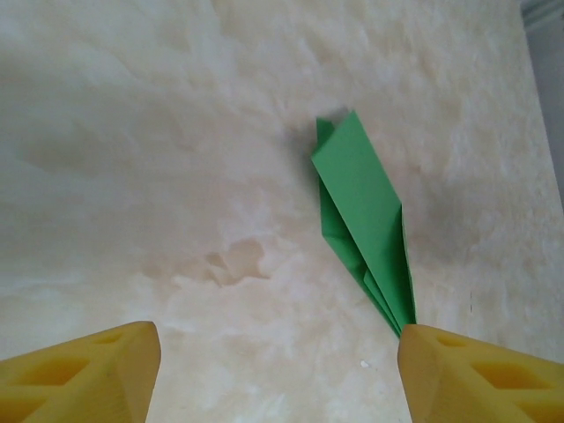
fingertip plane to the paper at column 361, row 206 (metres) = 0.17
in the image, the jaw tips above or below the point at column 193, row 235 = below
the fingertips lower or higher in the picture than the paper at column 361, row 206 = lower
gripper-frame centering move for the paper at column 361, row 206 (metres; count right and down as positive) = 0.06, 0.04
